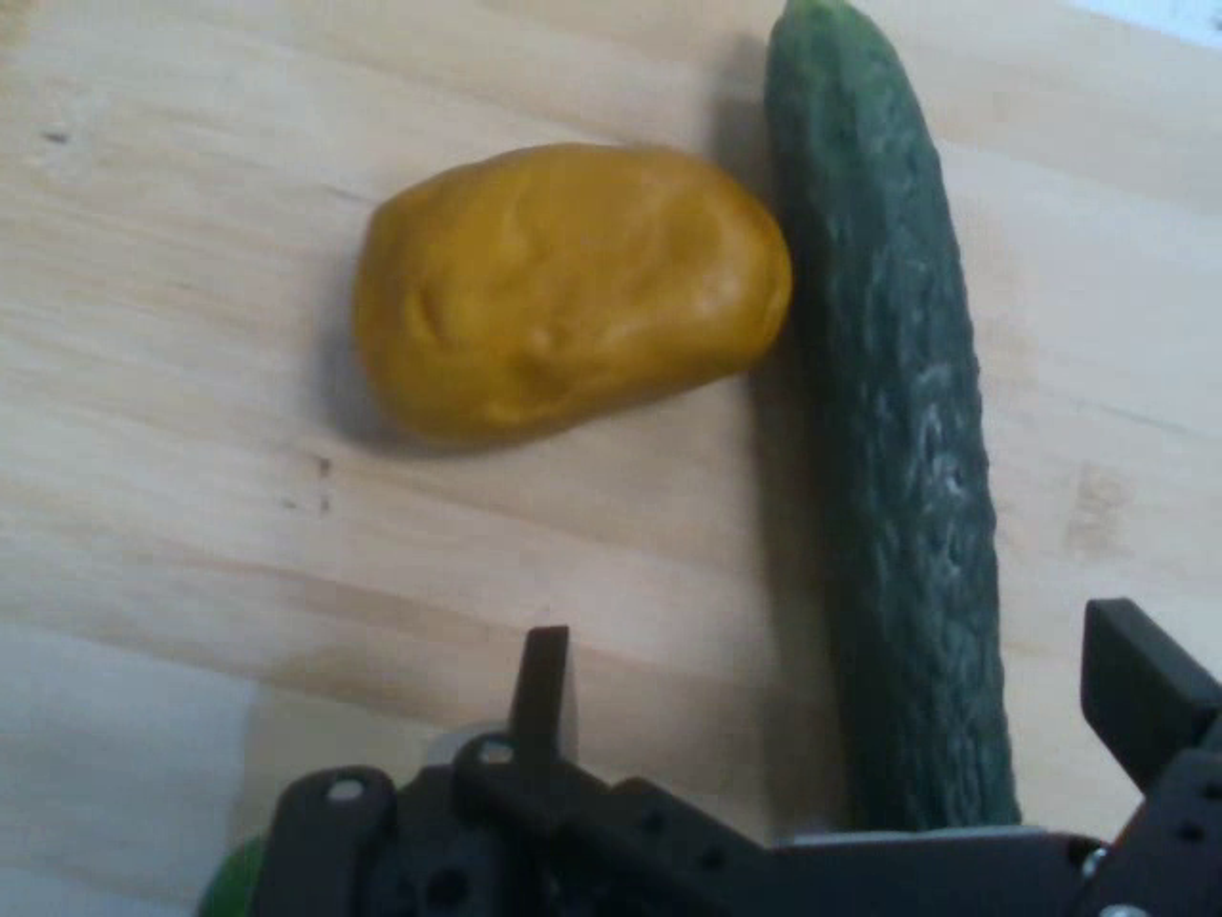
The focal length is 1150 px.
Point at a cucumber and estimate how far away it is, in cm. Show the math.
Location: (881, 319)
Edge pixels: (817, 422), (980, 402)
Span in pixels = sqrt((980 - 817)^2 + (422 - 402)^2) = 164 px
True span: about 3.3 cm
Distance = focal length * true span / span in pixels = 1150 * 3.3 / 164 = 23.1 cm
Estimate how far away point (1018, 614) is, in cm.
27.1
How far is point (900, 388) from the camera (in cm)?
23.2
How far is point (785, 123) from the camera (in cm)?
25.4
